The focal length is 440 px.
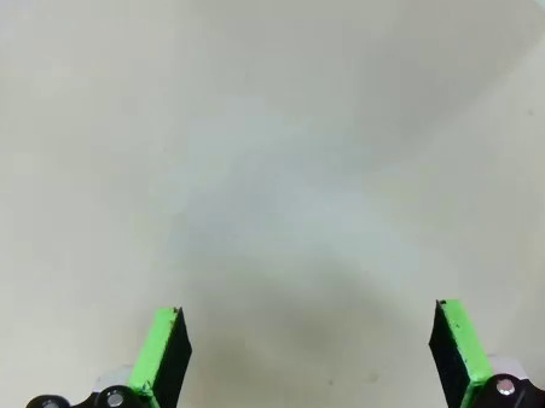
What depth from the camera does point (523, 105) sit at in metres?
0.273

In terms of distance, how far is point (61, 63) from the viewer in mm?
246

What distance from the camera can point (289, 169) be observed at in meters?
0.253

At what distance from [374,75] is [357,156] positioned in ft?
0.179

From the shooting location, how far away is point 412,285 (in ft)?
0.834

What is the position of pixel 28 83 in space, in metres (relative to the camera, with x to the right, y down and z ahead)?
(-0.155, -0.076, 0.243)

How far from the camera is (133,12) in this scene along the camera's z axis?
0.254m

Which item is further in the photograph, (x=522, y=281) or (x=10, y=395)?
(x=522, y=281)

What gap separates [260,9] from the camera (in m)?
0.261

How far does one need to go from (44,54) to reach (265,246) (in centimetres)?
18.6

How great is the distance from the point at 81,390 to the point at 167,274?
91 mm

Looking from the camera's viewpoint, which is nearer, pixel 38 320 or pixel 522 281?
pixel 38 320

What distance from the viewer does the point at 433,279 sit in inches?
10.07

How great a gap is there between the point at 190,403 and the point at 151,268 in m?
0.082

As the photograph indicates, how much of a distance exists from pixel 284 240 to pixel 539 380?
0.212 meters

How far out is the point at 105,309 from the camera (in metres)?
0.236

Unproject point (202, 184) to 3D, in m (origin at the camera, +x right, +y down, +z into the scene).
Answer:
(-0.040, -0.011, 0.248)

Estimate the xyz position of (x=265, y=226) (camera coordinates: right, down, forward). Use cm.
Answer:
(-0.4, 1.3, 24.9)

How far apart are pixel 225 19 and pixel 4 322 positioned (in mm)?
233

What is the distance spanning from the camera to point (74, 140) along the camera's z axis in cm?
24.3
